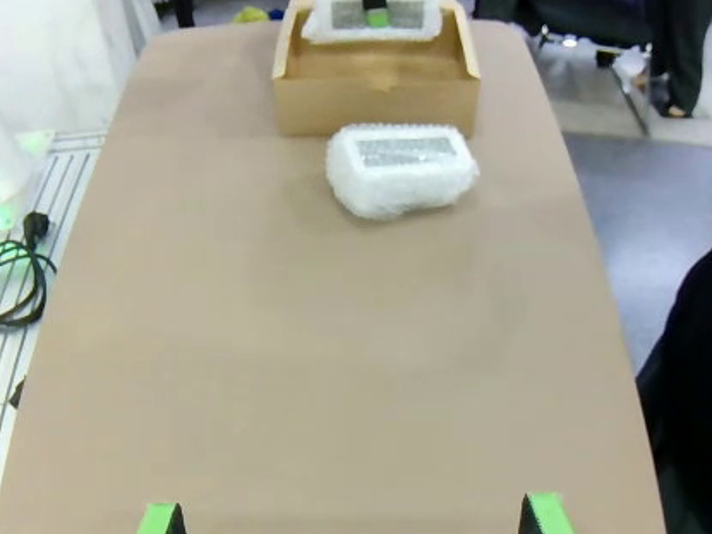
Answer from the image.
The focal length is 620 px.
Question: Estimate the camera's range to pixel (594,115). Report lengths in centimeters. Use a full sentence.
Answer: From the lens, pixel (594,115) is about 231.5 centimeters away.

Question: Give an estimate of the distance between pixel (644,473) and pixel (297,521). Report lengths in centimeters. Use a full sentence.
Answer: Between pixel (644,473) and pixel (297,521), the distance is 30.7 centimeters.

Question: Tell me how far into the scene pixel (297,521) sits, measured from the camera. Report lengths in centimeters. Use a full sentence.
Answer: Pixel (297,521) has a depth from the camera of 47.4 centimeters.

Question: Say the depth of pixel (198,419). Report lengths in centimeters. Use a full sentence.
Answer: Seen from the camera, pixel (198,419) lies at a depth of 53.3 centimeters.

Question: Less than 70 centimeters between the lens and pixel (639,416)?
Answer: Yes

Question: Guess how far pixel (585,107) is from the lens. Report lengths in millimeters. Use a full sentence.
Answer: Looking through the camera, pixel (585,107) is about 2351 millimeters away.

